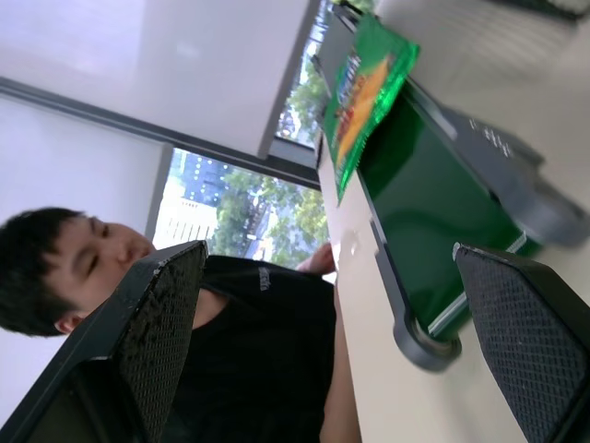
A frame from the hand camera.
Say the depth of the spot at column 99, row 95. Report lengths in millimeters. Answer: 855 mm.
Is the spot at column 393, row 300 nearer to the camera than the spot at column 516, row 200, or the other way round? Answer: The spot at column 516, row 200.
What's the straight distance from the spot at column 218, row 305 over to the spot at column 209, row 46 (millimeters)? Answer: 569 mm.
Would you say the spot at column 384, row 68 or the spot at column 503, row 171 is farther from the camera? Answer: The spot at column 384, row 68.
